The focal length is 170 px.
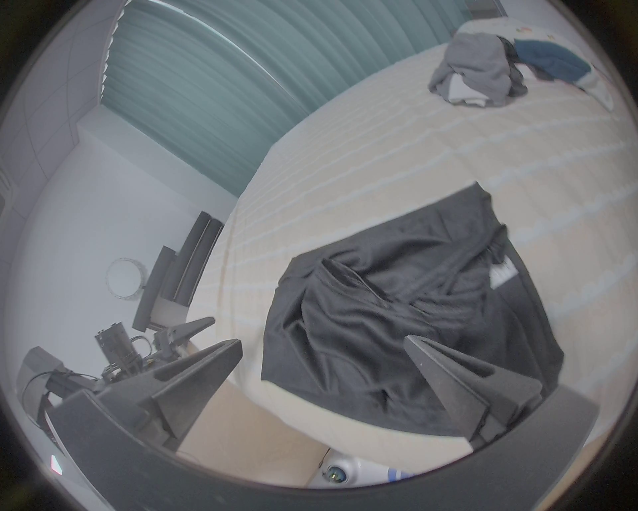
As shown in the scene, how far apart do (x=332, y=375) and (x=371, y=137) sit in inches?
17.99

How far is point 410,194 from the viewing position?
216 mm

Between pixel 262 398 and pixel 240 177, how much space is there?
96.68 inches

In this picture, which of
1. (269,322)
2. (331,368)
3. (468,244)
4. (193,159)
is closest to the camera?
(468,244)

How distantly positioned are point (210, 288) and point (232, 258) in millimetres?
156

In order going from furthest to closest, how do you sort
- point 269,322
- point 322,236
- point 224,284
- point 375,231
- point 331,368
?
point 224,284 → point 322,236 → point 269,322 → point 375,231 → point 331,368

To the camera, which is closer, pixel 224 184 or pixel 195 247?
pixel 195 247

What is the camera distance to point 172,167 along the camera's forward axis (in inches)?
65.87

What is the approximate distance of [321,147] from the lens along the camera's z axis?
0.510m

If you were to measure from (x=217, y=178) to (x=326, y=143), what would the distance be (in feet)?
7.478

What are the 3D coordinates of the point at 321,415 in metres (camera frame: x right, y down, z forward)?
(0.003, 0.181, 0.152)

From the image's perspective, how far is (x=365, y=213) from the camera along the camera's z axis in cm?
25.8

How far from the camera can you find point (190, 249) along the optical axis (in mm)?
1828

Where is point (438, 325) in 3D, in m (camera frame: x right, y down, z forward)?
(0.097, 0.056, 0.117)

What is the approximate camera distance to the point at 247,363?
0.270 meters

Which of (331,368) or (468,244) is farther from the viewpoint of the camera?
(331,368)

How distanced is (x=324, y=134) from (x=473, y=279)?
660 millimetres

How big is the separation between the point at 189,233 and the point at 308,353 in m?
2.339

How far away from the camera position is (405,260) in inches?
6.38

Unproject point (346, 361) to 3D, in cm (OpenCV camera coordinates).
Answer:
(2.7, 10.3, 15.3)

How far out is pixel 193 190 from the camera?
190.8 centimetres

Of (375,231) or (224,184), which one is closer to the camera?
(375,231)

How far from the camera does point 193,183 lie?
1.909 m
